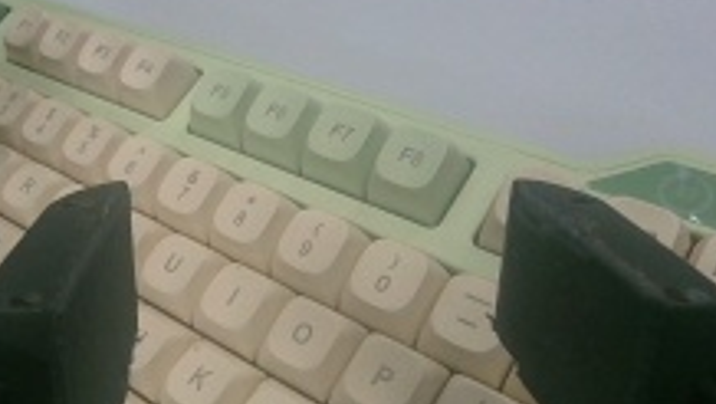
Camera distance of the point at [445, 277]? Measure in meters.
Approximately 0.147 m
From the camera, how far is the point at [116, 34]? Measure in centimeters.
Approximately 21.1 cm
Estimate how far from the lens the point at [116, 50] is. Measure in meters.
Approximately 0.203 m
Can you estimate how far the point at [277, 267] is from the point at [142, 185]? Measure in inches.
Approximately 1.8 in
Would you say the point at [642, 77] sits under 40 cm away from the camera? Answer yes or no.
Yes
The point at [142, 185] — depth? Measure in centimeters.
Approximately 17.6 cm
